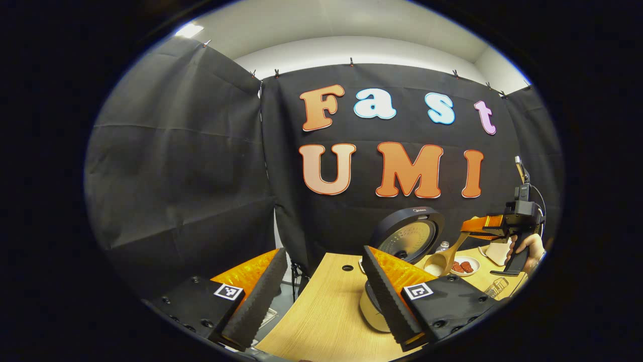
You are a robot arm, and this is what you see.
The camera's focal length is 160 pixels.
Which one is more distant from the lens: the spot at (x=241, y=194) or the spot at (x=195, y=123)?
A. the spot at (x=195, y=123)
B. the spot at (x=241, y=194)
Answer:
B
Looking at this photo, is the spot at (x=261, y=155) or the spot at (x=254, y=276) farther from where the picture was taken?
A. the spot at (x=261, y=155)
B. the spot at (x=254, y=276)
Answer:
A
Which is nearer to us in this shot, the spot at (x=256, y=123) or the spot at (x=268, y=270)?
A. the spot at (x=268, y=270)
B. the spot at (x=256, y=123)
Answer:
A
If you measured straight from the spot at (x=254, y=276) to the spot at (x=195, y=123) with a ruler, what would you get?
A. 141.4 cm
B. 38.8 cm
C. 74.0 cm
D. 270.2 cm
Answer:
C
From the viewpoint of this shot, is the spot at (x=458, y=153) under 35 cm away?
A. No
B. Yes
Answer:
A
